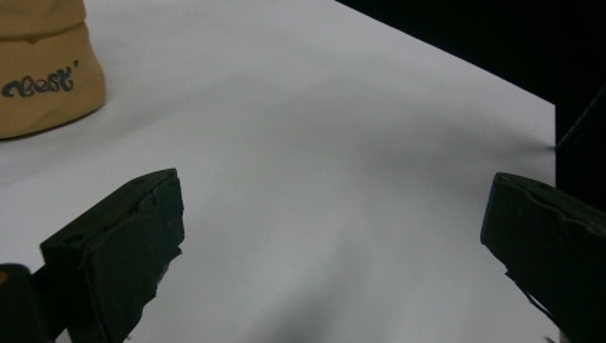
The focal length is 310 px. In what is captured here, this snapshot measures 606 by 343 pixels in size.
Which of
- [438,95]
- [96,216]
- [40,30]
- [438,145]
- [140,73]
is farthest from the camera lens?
[438,95]

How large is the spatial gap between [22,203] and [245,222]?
0.366ft

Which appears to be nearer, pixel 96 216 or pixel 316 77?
pixel 96 216

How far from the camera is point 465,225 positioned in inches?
8.58

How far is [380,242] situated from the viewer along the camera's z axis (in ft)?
0.63

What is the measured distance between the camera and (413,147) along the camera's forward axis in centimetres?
26.9

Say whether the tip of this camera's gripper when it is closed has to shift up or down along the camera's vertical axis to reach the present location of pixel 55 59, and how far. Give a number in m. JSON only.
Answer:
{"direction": "up", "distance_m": 0.069}

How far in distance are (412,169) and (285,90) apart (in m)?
0.13

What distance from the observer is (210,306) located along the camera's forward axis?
143 millimetres

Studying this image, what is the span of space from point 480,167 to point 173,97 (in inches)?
10.42

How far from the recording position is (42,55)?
0.533ft

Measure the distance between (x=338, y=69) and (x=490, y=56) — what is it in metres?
0.41

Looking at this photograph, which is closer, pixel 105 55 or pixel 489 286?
pixel 489 286

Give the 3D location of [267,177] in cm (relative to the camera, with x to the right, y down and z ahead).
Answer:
(-2.3, 0.4, 20.5)

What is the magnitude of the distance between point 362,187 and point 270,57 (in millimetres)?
181

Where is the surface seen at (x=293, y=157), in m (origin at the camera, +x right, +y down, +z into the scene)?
(-0.007, -0.010, 0.224)

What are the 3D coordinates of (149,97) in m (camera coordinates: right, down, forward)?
(-0.116, -0.056, 0.234)

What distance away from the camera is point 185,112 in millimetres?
232

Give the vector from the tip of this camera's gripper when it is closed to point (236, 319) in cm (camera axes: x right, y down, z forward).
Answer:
(-4.0, 6.0, 2.8)

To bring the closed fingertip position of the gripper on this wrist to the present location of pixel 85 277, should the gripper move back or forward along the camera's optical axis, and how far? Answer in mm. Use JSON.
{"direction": "back", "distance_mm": 56}

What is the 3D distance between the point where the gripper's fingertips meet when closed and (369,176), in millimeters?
123

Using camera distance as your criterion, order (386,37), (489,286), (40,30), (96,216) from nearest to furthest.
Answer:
(96,216) < (40,30) < (489,286) < (386,37)

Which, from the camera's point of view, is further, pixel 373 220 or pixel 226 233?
pixel 373 220

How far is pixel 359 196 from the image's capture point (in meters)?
0.21

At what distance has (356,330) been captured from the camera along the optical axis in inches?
5.93

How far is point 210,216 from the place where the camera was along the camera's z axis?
175 millimetres

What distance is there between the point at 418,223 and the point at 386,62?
0.799ft
